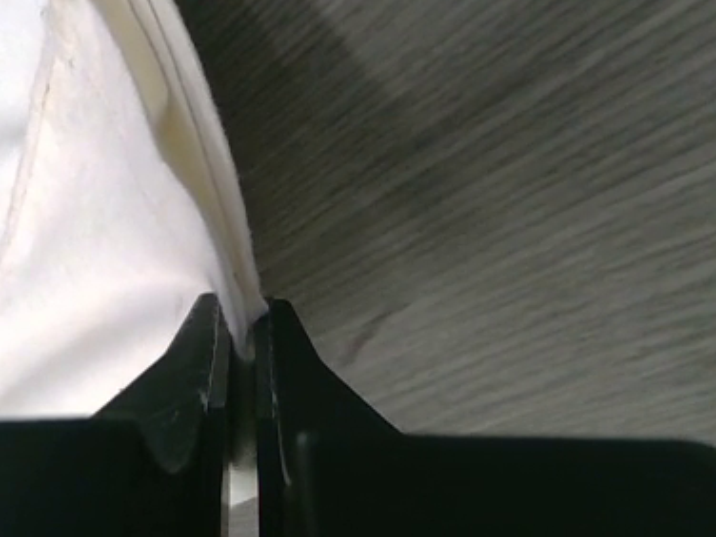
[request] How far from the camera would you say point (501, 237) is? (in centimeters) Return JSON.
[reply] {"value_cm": 16.8}
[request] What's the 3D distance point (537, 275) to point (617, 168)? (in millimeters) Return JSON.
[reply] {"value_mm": 30}
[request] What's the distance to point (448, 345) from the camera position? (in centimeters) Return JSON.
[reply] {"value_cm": 18.8}
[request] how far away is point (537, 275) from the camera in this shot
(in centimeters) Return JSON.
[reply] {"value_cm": 16.8}
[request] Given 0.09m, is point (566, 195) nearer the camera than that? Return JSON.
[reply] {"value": false}
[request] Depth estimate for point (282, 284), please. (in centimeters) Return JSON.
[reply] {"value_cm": 20.2}
